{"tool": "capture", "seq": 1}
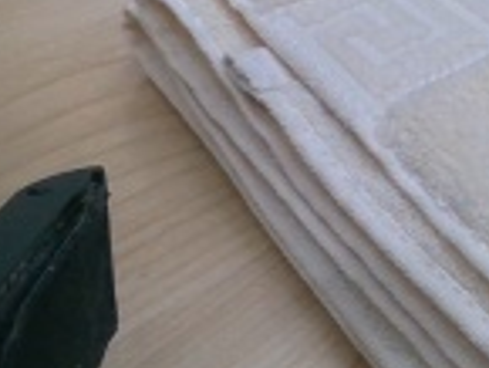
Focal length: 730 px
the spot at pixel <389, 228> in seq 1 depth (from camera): 15.6 cm.
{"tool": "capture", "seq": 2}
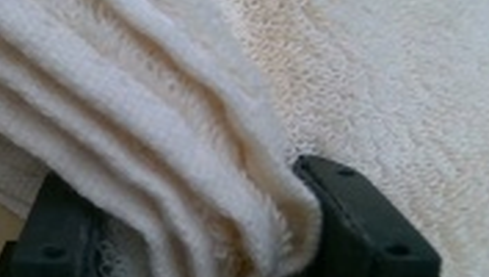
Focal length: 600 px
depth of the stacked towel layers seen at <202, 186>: 7.9 cm.
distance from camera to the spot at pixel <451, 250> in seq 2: 10.1 cm.
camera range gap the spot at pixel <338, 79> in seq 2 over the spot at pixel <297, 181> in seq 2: 2.3 cm.
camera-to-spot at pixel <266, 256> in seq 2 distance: 8.1 cm.
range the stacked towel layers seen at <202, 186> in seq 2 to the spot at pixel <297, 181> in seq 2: 1.4 cm.
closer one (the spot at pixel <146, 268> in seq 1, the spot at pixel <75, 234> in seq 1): The spot at pixel <75, 234> in seq 1.
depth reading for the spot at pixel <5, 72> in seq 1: 22.8 cm.
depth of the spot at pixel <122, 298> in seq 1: 18.4 cm.
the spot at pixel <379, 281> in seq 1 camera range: 16.1 cm.
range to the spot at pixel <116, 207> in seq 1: 20.0 cm.
